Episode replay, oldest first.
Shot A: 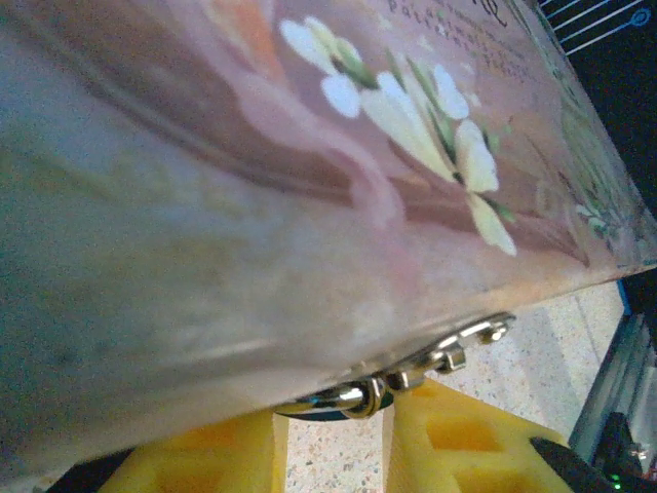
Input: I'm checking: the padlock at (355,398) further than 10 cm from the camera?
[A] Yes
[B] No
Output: B
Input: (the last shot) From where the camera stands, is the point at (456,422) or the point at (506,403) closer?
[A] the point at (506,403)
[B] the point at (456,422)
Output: B
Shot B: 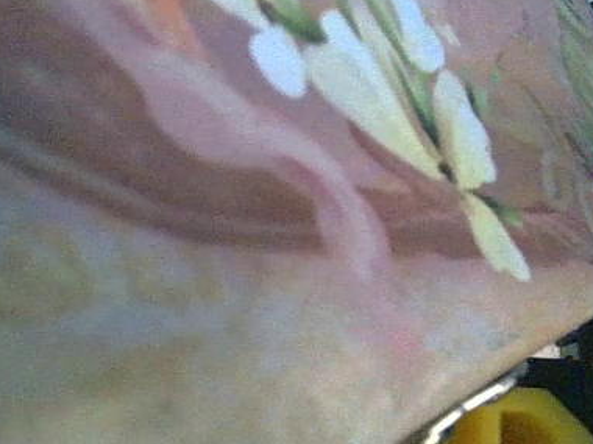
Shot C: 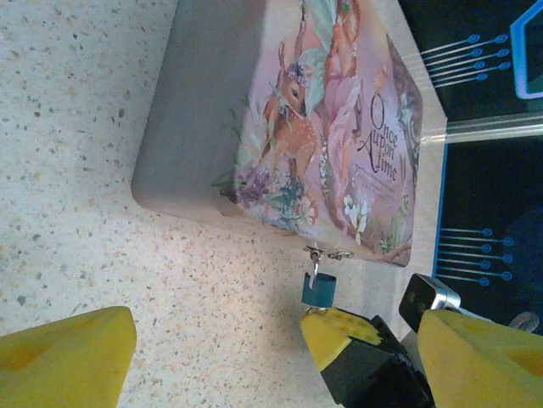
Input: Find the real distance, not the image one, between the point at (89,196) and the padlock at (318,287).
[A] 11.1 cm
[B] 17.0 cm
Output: B
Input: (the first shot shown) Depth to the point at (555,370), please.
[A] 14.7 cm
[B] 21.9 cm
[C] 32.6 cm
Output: C
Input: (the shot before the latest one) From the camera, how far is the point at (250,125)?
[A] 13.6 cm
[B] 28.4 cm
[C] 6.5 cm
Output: C
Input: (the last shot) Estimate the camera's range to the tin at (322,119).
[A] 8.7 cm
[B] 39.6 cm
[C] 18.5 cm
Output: C
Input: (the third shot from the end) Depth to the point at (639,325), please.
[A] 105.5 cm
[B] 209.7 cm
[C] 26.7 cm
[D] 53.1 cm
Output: D
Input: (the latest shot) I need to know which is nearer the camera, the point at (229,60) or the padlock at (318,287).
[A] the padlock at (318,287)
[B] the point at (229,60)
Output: B
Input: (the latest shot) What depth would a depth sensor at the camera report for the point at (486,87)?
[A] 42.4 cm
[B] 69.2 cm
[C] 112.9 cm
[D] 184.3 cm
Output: B
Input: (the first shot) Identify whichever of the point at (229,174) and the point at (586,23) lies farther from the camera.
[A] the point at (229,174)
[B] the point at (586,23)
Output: B
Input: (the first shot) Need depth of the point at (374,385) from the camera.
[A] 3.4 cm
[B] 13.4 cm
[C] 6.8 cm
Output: C
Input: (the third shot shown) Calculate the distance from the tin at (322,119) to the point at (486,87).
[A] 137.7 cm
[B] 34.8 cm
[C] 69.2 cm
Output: C
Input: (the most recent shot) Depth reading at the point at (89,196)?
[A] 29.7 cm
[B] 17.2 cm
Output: B
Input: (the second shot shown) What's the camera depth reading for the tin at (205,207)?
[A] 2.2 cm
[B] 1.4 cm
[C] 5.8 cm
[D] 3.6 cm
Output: C
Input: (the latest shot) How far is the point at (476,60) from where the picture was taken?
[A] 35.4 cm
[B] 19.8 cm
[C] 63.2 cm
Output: C
